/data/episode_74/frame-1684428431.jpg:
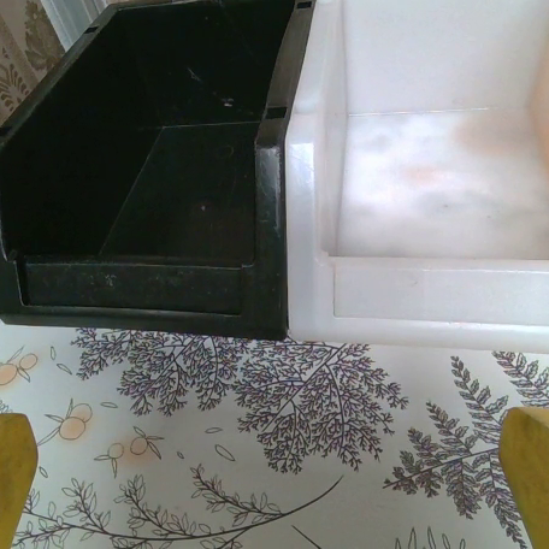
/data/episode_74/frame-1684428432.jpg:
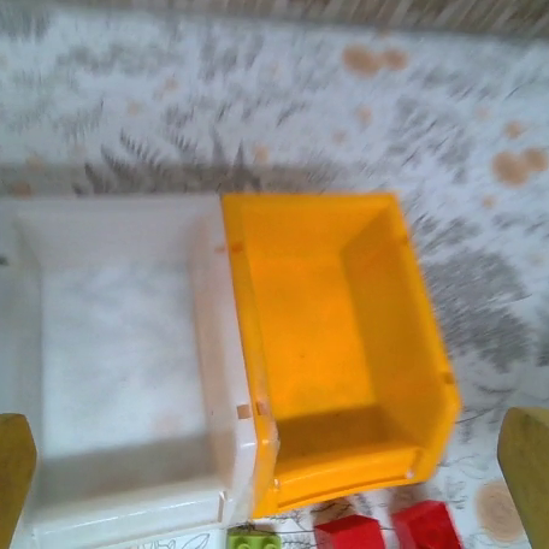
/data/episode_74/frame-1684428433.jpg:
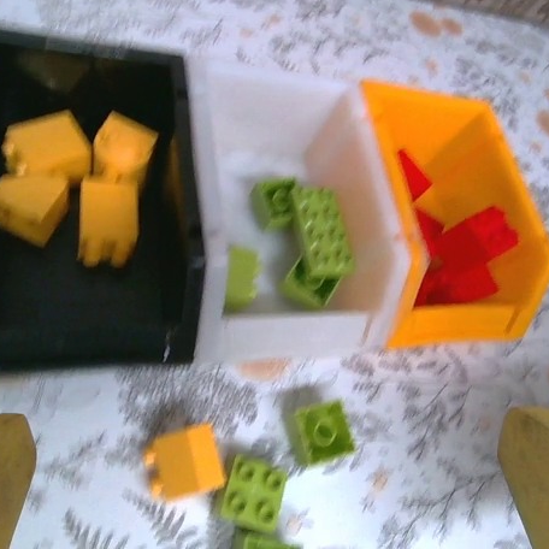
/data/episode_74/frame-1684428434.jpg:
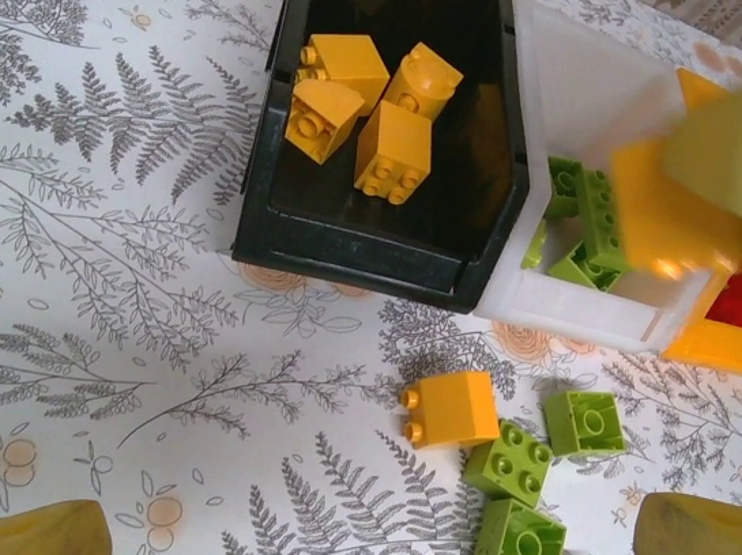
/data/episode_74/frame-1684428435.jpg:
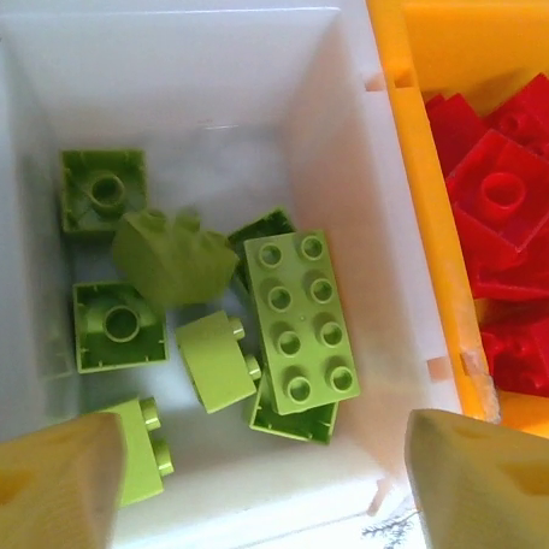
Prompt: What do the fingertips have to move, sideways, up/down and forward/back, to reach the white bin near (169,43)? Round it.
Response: left by 1 inch; up by 3 inches; forward by 4 inches

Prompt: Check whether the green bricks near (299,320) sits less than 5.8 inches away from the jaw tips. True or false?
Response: true

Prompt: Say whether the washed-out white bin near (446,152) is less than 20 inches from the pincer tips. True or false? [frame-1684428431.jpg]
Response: true

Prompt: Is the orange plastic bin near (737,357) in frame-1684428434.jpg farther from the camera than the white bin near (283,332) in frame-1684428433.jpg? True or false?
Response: true

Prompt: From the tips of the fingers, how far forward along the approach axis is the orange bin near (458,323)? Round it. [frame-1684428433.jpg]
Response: 8 inches

